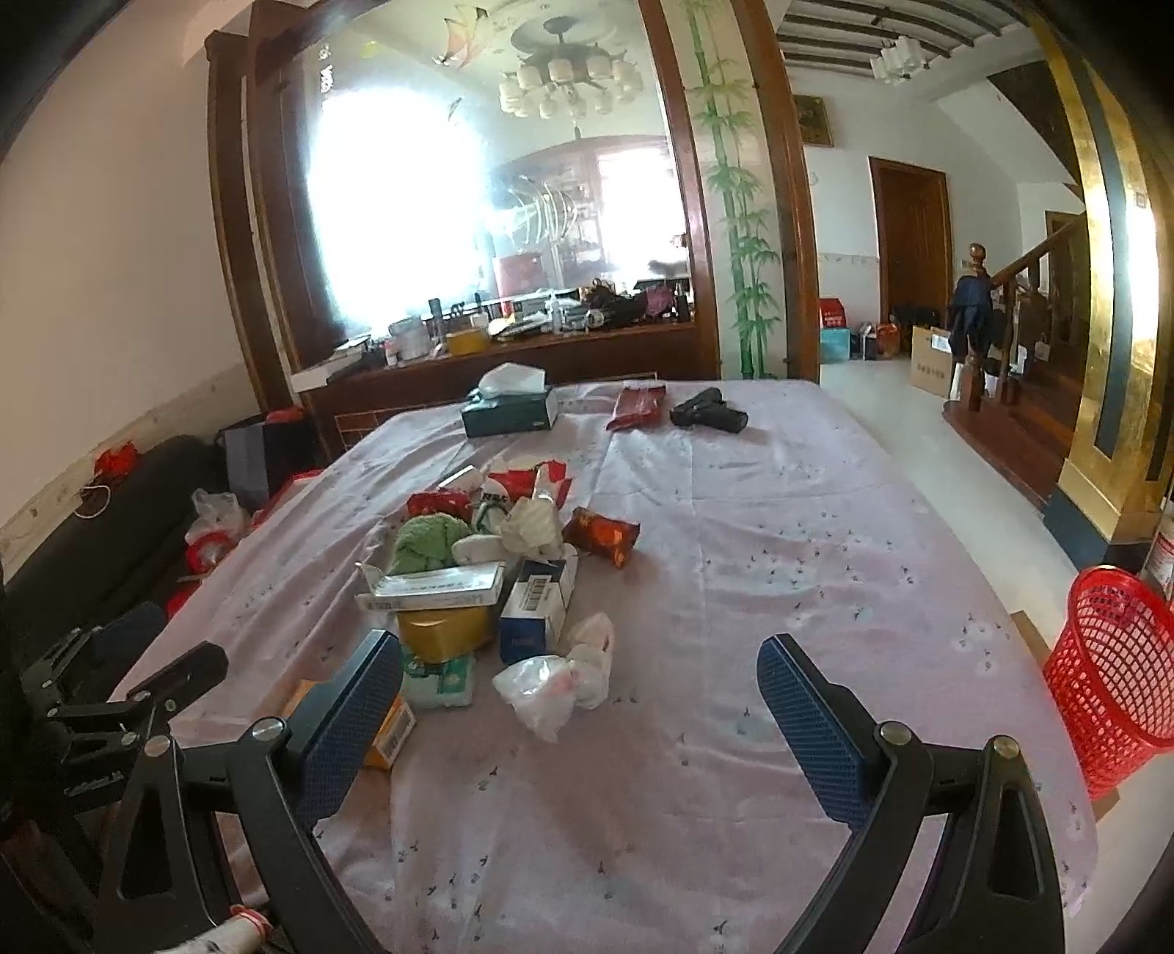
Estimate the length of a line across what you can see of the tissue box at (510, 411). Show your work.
Actual size ≈ 16.0 cm
Edges: (461, 415), (558, 408)
Apparent size = √((558 − 461)² + (415 − 408)²) = 97 px
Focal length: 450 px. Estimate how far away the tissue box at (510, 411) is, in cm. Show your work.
Depth = focal length × actual size ÷ apparent size = 450 × 16.0 ÷ 97 = 74.2 cm
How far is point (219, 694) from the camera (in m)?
0.289
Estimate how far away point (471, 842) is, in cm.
19.1
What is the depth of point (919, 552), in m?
0.312
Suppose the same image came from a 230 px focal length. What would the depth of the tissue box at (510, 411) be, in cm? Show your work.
Depth = focal length × actual size ÷ apparent size = 230 × 16.0 ÷ 97 = 37.9 cm
